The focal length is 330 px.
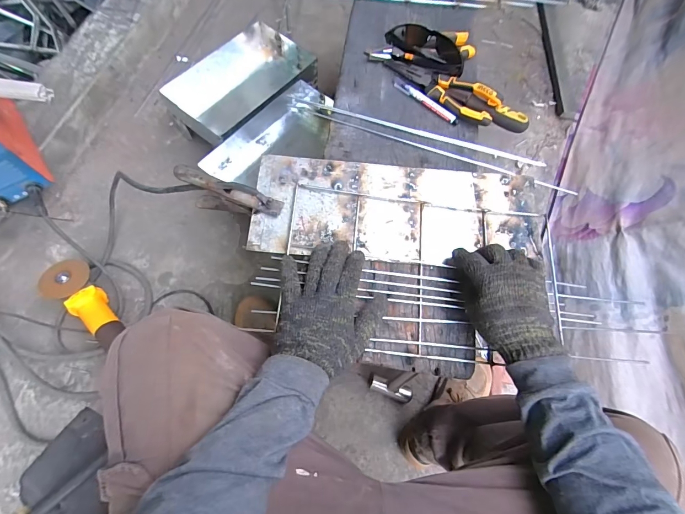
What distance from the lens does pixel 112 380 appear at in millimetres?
331

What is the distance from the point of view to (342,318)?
0.390 meters

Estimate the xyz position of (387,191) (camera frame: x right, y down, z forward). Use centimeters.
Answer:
(6.9, -10.0, 51.1)

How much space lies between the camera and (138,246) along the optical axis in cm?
86.9

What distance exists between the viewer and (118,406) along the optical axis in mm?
322

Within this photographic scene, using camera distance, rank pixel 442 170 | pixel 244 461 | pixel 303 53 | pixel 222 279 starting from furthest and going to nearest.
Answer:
pixel 303 53
pixel 222 279
pixel 442 170
pixel 244 461

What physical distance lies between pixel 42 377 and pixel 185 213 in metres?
0.483

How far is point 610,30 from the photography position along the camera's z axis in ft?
3.544

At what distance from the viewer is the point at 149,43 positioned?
1091 millimetres

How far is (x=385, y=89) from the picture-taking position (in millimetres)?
576

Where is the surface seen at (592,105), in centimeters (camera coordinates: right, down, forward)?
(73.5, -44.8, 98.4)

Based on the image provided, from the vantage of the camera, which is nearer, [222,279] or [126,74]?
[222,279]

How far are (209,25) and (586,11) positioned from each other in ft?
4.607

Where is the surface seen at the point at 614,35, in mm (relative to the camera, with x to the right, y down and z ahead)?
(865, -705, 1063)

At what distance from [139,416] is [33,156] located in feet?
2.519

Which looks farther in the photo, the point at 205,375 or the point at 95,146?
the point at 95,146

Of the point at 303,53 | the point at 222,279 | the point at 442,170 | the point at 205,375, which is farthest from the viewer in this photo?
the point at 303,53

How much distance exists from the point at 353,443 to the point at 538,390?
1.726 feet

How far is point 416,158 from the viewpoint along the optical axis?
539 millimetres

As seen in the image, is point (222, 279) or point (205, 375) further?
point (222, 279)

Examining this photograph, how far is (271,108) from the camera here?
2.952 feet

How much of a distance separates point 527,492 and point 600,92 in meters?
1.126

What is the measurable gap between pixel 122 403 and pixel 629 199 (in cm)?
97.2
